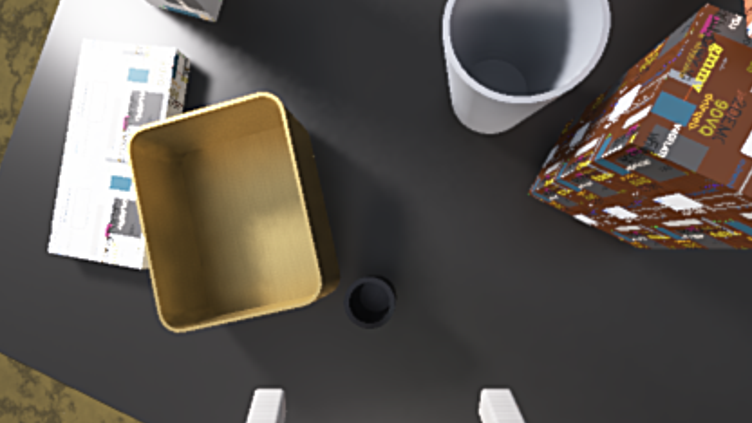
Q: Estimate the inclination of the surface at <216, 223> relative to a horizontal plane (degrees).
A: 0 degrees
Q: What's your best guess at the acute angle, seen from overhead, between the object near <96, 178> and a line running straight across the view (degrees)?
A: 81 degrees
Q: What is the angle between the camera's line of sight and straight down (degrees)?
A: 7 degrees
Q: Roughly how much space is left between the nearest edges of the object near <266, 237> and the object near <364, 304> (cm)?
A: 1.2 centimeters
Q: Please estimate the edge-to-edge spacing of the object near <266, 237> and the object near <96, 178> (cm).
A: 0.5 centimeters
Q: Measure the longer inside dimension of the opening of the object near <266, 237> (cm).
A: 12.3 centimeters
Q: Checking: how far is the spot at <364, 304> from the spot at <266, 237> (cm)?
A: 8.4 centimeters
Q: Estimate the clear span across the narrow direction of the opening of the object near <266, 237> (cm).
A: 9.7 centimeters
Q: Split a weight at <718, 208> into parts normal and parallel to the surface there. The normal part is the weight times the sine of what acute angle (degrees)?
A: 0 degrees
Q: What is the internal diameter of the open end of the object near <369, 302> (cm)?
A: 2.5 centimeters
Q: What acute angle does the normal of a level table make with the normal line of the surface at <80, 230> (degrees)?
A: 0 degrees
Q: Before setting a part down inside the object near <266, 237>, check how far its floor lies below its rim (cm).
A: 6.2 centimeters
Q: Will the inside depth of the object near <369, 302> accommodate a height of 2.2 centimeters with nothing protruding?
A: yes
